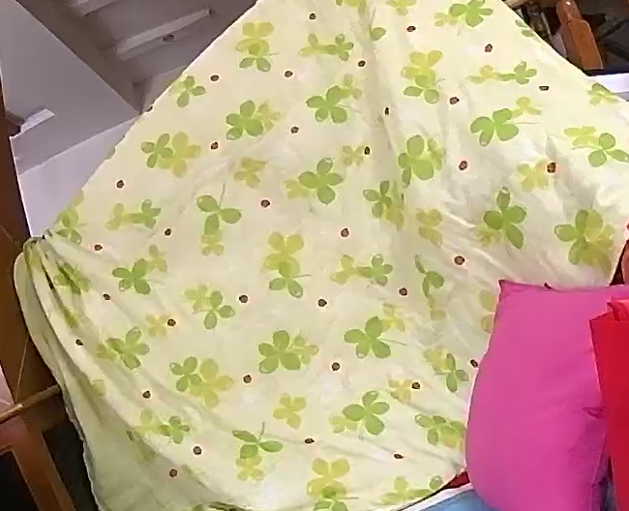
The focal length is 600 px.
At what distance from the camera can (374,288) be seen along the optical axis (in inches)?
51.45

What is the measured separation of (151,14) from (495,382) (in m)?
3.73

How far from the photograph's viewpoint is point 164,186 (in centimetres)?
137.5

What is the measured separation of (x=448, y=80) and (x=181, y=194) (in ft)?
2.08

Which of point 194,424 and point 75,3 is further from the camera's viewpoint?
point 75,3

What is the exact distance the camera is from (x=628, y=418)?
523 millimetres

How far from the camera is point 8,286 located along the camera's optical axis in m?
1.29

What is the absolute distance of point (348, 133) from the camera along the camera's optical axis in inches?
53.43

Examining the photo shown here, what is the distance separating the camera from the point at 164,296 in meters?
1.33

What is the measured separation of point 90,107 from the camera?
4240mm

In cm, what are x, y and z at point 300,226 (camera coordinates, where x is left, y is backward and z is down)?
(3.2, -133.8, -6.5)

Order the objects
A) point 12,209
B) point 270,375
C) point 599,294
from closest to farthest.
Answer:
point 599,294, point 270,375, point 12,209

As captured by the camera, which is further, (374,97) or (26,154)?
(26,154)

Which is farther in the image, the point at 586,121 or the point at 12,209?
the point at 12,209

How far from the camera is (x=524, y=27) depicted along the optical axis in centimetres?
114.1

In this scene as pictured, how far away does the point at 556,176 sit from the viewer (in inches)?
35.50

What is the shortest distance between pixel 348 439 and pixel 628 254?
0.70 m

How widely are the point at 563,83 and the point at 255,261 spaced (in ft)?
2.42

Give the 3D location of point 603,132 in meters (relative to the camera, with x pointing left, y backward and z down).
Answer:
(-0.450, -0.887, -0.227)

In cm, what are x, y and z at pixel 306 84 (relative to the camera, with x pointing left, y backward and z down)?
(3.5, -138.2, -40.8)

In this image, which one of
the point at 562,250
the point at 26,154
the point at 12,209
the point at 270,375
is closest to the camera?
the point at 562,250

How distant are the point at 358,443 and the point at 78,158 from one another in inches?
163.88

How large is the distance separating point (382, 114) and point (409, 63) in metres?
0.12
